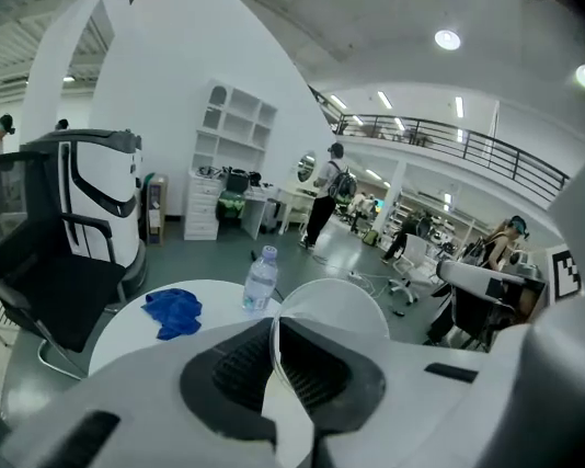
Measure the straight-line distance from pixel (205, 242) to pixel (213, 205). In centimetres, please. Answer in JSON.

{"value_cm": 45.7}

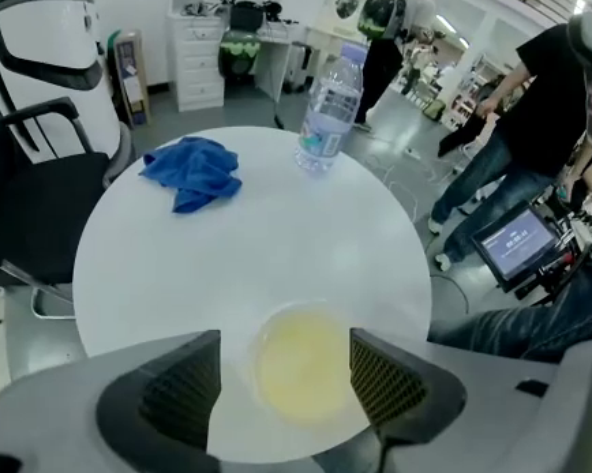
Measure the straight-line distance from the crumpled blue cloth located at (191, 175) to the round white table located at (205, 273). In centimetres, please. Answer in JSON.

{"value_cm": 12.5}

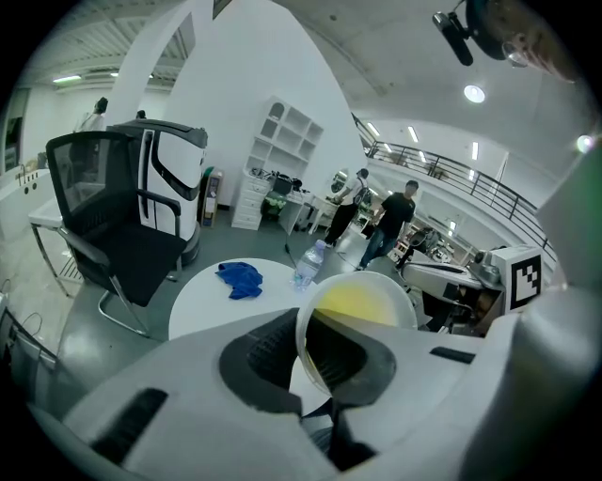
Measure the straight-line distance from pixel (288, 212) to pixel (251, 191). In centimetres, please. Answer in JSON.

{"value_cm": 92.4}

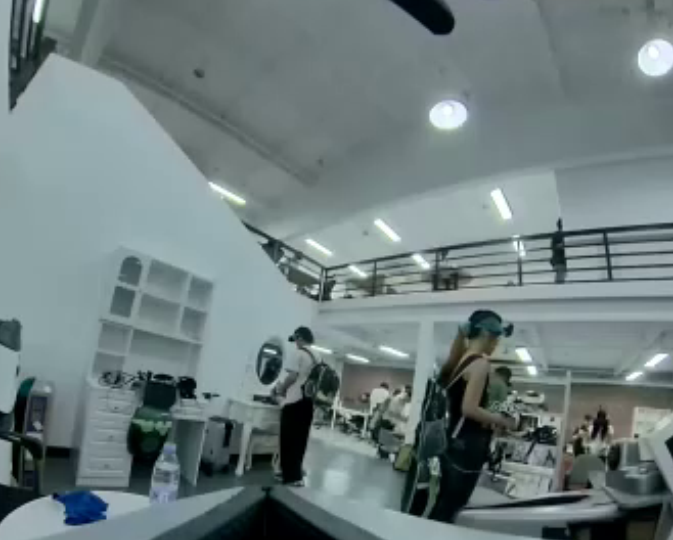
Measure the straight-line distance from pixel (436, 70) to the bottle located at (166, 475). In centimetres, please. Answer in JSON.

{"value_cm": 580.2}

